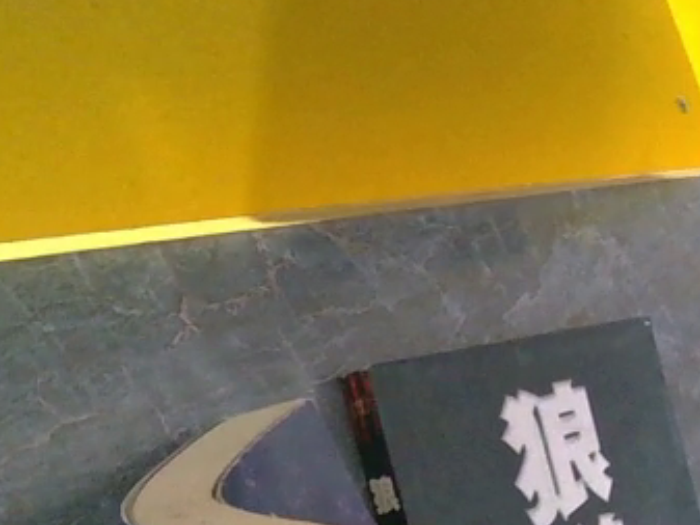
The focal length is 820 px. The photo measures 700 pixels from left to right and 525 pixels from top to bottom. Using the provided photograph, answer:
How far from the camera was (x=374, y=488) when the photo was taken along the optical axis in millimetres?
235

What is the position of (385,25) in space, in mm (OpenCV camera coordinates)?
(13, -82, 295)

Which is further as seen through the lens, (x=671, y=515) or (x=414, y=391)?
(x=671, y=515)

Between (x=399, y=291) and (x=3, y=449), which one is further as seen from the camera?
(x=399, y=291)

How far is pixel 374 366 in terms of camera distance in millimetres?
237

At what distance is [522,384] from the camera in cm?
26.8

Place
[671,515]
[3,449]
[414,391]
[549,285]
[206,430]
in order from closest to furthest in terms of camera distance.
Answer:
[3,449]
[206,430]
[414,391]
[671,515]
[549,285]

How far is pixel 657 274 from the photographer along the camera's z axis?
0.381 m

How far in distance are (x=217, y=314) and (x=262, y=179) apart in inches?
1.61

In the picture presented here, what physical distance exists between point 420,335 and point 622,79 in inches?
7.70

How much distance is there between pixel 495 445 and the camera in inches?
9.98

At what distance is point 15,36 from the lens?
20.8 cm

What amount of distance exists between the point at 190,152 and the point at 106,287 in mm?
43

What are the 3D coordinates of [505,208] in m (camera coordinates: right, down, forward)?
(0.062, -0.021, 0.324)

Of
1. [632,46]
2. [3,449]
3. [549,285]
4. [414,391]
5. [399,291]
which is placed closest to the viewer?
[3,449]

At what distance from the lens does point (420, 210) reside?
0.962 feet

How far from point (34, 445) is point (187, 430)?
0.038 meters

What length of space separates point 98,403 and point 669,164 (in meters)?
0.306

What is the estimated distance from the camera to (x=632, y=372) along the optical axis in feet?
0.999

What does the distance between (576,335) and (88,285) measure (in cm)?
17.0

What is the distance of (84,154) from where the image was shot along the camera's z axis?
0.208m

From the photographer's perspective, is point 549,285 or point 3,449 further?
point 549,285

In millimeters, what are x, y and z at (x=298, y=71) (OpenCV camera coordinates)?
(-15, -58, 262)
